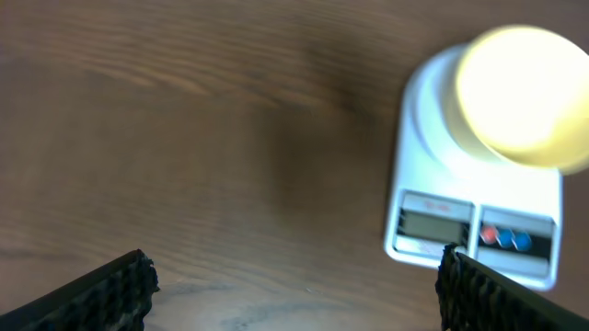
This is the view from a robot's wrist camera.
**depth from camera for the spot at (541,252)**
264 millimeters

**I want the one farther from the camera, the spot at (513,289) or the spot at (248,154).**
The spot at (248,154)

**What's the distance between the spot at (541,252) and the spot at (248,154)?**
283 millimeters

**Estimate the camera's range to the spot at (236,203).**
288 millimeters

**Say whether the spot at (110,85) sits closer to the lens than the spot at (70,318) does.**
No

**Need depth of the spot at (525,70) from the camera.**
250 millimeters

